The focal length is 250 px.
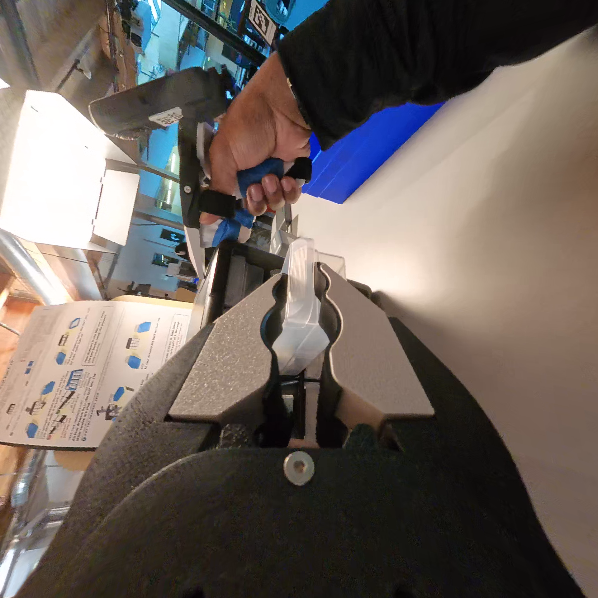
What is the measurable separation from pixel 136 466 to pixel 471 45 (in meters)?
0.301

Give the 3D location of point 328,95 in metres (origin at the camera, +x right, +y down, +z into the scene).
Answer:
(0.024, -0.166, 0.205)

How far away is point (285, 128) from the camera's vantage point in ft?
0.756

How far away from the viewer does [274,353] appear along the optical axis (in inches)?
3.20

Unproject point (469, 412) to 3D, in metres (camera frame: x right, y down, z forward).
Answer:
(0.044, 0.029, 0.064)

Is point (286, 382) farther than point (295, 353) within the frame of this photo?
Yes

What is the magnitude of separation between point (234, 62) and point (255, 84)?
17.717ft

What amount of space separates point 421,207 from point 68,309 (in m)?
0.733

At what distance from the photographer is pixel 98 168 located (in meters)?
0.587

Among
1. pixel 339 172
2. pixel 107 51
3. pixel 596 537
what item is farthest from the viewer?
pixel 107 51

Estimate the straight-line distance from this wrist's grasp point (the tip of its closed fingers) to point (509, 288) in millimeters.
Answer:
185

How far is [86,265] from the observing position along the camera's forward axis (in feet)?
13.499

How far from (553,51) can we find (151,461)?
15.65 inches

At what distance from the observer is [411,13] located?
174 mm

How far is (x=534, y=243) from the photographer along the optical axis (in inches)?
7.95

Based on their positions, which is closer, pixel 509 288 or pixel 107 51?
pixel 509 288

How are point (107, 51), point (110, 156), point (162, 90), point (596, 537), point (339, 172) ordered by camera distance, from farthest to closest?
point (107, 51) > point (110, 156) > point (339, 172) > point (162, 90) > point (596, 537)

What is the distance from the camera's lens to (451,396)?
2.69 inches

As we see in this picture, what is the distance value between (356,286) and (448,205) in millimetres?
136

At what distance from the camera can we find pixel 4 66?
1658 millimetres

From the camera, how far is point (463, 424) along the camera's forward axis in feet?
0.202

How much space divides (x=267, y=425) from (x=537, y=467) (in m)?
0.193

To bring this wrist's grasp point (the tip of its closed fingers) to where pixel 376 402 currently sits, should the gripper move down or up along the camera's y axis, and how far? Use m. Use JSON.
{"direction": "down", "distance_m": 0.044}

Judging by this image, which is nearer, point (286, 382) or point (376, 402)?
point (376, 402)

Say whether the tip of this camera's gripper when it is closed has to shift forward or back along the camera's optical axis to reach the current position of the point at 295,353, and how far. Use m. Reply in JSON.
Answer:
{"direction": "forward", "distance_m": 0.038}

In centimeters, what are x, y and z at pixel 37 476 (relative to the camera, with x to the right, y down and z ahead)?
(-506.5, 343.6, 486.0)

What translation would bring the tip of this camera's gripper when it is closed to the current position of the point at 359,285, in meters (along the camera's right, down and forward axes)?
(0.081, -0.002, 0.184)
